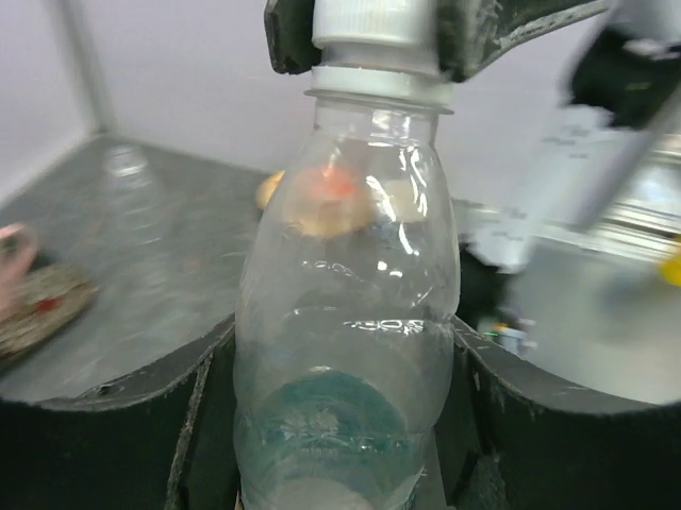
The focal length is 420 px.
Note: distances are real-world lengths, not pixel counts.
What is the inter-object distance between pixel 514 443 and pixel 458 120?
29.06 inches

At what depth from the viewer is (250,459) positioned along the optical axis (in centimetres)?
9.7

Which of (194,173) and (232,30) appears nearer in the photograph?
(232,30)

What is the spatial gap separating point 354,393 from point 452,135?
2.422 ft

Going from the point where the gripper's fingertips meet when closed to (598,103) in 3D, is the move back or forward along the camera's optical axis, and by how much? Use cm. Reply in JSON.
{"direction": "forward", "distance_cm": 25.9}

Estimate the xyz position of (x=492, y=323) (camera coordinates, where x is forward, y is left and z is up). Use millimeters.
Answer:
(588, -206, -95)

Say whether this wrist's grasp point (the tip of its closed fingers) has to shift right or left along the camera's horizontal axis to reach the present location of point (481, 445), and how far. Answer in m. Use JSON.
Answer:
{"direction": "right", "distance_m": 0.029}

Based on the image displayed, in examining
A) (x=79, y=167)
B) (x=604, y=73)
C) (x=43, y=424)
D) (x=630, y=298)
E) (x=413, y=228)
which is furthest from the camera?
(x=79, y=167)

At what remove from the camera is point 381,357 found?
0.09 m

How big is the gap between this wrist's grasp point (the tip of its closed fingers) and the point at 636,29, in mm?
402

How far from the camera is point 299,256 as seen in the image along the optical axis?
0.284 ft

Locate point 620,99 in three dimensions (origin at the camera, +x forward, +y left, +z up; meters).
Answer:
(0.396, -0.264, 0.151)

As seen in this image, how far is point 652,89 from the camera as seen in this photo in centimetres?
38.1

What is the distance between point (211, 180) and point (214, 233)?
0.478 feet

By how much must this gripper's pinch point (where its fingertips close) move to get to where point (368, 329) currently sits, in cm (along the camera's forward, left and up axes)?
(-6.5, -0.6, 0.4)

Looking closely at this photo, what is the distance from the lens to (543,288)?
69.5 cm

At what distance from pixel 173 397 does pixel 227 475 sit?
0.04 m

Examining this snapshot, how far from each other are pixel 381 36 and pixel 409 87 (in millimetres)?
11

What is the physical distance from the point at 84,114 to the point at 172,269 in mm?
466

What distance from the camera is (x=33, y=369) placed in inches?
19.32

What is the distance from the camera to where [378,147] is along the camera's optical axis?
85mm

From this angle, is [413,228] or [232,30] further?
[232,30]

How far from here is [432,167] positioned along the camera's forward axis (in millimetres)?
90

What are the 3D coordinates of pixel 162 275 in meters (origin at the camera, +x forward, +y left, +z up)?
(0.611, 0.272, -0.029)

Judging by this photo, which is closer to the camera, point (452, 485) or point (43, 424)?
point (43, 424)

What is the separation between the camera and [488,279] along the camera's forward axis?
0.51m

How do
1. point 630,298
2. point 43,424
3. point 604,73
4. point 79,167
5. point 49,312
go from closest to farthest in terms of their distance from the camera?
point 43,424, point 604,73, point 49,312, point 630,298, point 79,167
